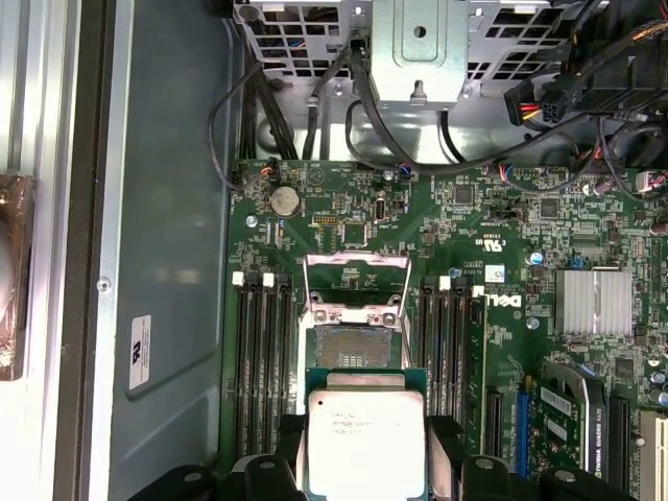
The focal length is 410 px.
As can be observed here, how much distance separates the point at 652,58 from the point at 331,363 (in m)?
0.250

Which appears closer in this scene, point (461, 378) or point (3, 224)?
point (461, 378)

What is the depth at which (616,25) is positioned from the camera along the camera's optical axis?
206mm

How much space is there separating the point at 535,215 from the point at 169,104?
0.777 ft

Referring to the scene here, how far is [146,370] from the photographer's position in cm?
18.6

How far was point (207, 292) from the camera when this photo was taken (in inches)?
10.25

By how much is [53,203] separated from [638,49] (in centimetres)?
39.9

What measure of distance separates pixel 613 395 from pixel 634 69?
202mm

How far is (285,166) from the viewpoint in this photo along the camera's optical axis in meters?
0.291

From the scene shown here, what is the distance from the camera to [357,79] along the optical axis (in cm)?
21.6

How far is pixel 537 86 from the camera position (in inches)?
9.89

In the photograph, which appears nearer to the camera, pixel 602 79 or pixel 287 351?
pixel 602 79

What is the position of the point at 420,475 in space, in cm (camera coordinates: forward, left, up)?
(14.4, -3.0, -7.7)

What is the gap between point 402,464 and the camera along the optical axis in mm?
144

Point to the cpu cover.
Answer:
(354, 258)

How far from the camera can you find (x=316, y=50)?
10.31 inches

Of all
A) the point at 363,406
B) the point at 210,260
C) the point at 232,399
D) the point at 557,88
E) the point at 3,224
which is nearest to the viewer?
the point at 363,406

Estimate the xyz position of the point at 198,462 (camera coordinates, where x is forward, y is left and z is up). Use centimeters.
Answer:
(26.5, 8.7, -13.4)
